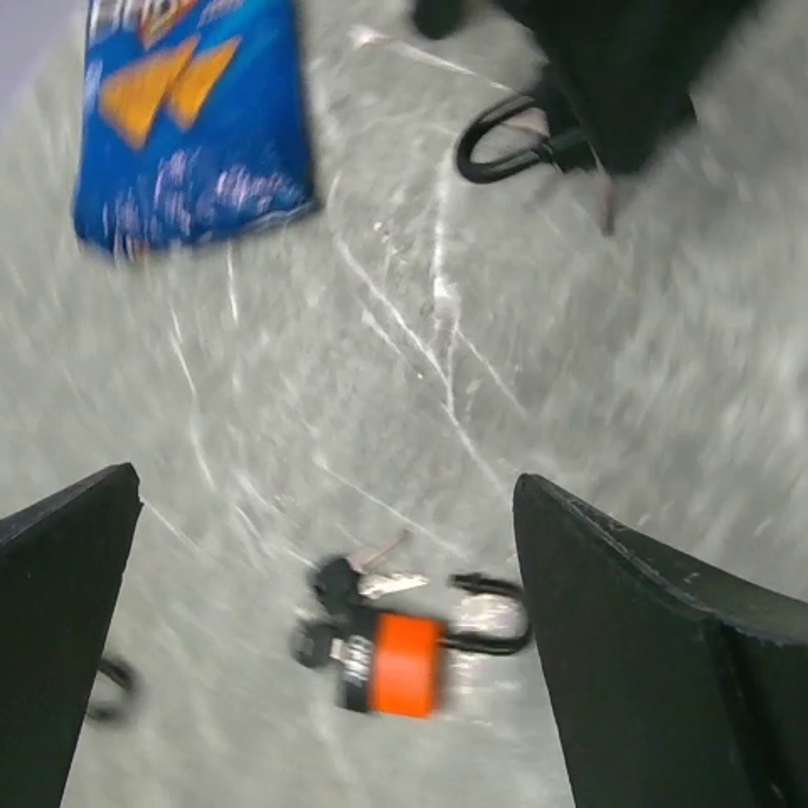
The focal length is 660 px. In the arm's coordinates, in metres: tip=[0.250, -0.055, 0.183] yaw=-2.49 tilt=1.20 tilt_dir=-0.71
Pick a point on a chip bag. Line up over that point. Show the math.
Chip bag: at (194, 138)
Where the gripper would land: (522, 538)
Offset right in the image ≈ -0.174 m
Offset up in the image ≈ 0.241 m
Image right, in the arm's axes = (cos(yaw), sin(yaw)) = (cos(-2.49), sin(-2.49)) = (-0.795, -0.606)
Image up, in the arm's axes = (-sin(yaw), cos(yaw)) = (0.606, -0.795)
Move = offset right * image right + offset up * image up = -0.174 * (-0.795, -0.606) + 0.241 * (0.606, -0.795) = (0.284, -0.086) m
Goal = tip + move = (0.250, -0.055) + (0.284, -0.086) = (0.534, -0.141) m
Length of the move = sqrt(0.284^2 + (-0.086)^2) = 0.297 m
Lined up to begin with (within 0.02 m)? 0.297 >= 0.02, so no
